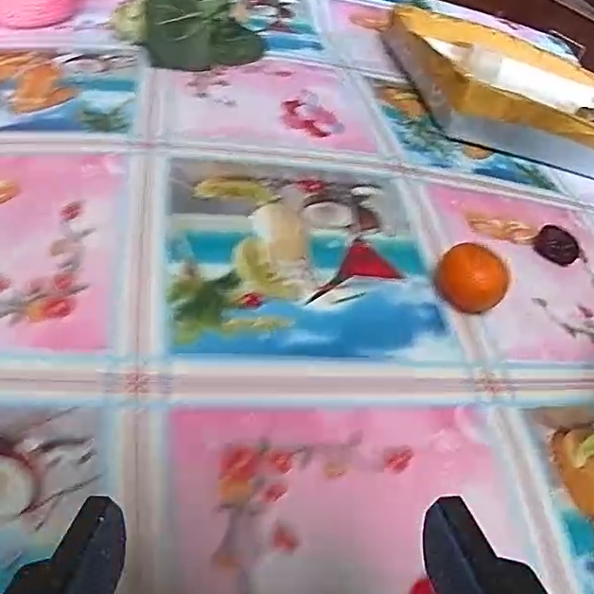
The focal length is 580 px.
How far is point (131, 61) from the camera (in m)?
0.36
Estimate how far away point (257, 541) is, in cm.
17.4
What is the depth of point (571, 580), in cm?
18.4
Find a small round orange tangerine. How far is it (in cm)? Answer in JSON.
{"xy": [469, 273], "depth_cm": 24.9}
